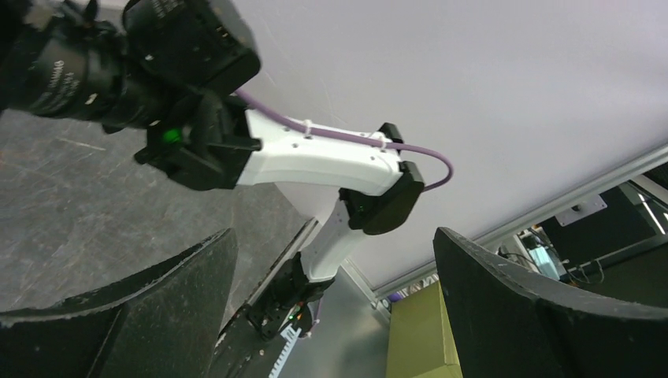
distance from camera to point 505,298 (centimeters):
8.5
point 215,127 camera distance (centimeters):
25.8
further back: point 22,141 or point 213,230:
point 213,230
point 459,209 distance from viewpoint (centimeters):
87.3
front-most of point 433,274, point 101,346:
point 101,346
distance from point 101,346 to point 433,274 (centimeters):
101.7
